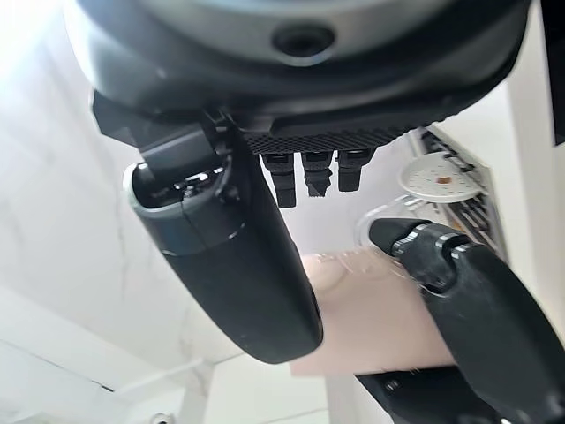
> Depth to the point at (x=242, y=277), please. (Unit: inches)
2.9 in from the camera.
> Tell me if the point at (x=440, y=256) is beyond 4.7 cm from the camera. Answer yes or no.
Yes
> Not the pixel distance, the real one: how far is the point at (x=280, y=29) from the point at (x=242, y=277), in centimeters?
It comes to 5.7 cm.
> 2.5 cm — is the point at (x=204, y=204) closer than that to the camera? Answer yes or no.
No
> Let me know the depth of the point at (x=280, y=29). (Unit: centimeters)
4.2 cm from the camera.
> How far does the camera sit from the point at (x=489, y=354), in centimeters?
9.9 cm from the camera.
